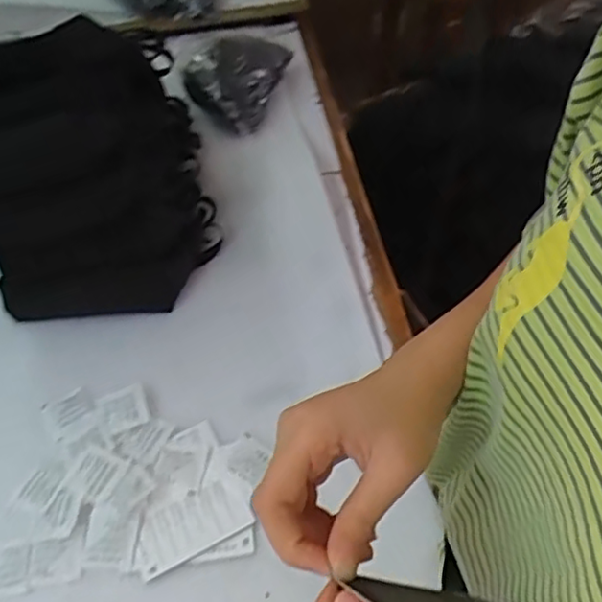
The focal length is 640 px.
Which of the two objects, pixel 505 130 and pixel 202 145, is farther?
pixel 505 130

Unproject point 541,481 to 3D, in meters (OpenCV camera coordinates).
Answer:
(0.108, 0.081, 0.289)

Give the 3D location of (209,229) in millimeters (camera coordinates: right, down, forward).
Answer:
(-92, -72, 650)

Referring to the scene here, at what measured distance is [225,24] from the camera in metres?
0.829

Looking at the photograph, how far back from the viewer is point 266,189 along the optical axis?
2.389 feet

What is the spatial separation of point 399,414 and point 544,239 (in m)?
0.105

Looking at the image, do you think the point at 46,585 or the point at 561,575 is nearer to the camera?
the point at 561,575

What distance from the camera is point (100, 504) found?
1.626 ft

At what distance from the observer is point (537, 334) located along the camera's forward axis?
0.926 feet

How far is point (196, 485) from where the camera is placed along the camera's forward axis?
0.507 meters

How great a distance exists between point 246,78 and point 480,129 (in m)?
0.494

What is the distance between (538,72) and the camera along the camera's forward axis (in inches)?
44.53

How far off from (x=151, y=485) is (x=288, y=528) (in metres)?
0.252

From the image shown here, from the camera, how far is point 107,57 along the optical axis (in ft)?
1.813

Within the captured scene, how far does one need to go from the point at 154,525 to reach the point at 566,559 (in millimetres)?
322

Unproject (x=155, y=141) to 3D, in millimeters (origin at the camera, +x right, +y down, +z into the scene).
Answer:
(-142, -156, 630)

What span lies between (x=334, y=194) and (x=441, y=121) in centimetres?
45.9

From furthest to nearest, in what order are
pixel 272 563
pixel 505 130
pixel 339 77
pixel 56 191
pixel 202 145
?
pixel 339 77 > pixel 505 130 > pixel 202 145 > pixel 56 191 > pixel 272 563

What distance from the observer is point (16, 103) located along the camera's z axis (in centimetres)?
56.4

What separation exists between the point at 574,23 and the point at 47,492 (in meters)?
1.140

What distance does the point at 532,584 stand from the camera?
29.4 cm

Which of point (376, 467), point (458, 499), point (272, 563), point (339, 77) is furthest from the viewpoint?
point (339, 77)
